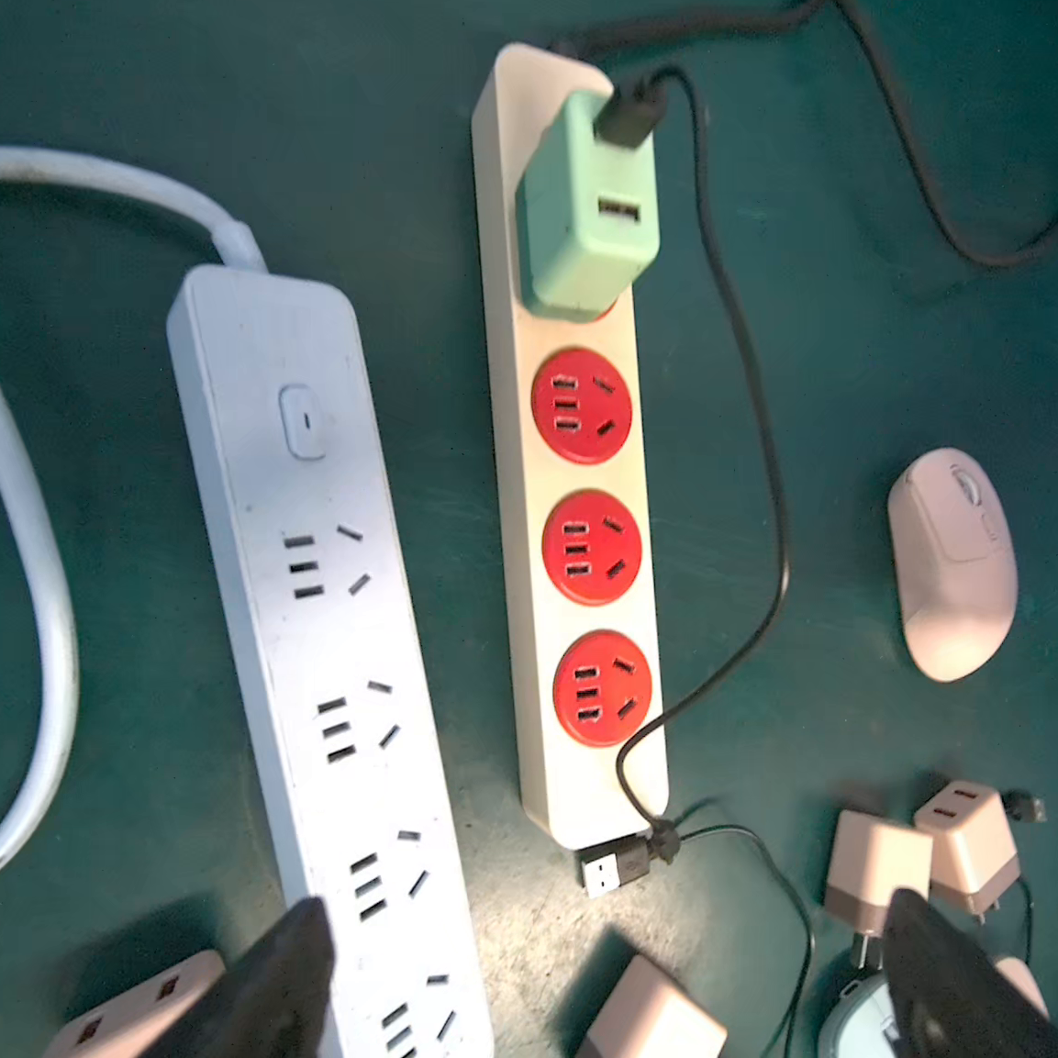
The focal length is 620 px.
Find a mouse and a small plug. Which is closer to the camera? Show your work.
Mouse: at (946, 513), depth: about 28.5 cm
Small plug: at (610, 864), depth: about 22.9 cm
Compare the depths: 22.9 < 28.5
Closer: small plug
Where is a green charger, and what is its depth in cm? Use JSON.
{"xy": [585, 195], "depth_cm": 15.6}
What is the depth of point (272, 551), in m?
0.16
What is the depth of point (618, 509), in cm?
20.3
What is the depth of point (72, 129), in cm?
16.9
